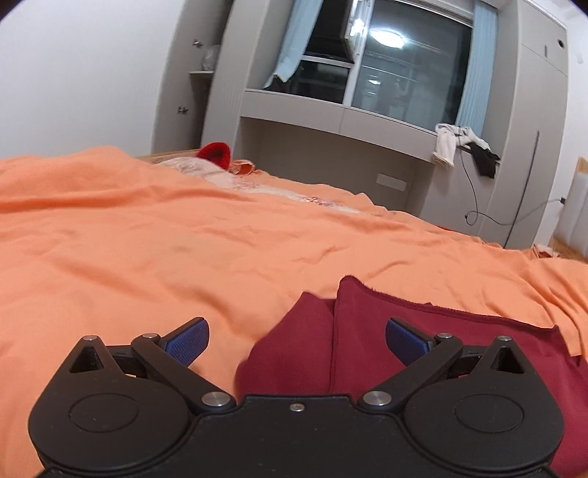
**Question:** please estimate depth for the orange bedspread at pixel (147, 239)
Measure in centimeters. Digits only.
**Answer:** 32.1

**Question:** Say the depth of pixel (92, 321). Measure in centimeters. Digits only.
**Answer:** 15.5

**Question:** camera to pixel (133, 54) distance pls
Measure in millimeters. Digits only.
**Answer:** 1112

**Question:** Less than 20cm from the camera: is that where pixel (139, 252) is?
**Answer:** No

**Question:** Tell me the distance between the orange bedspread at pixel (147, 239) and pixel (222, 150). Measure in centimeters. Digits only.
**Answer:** 98.4

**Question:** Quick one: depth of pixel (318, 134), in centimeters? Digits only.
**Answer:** 213.8

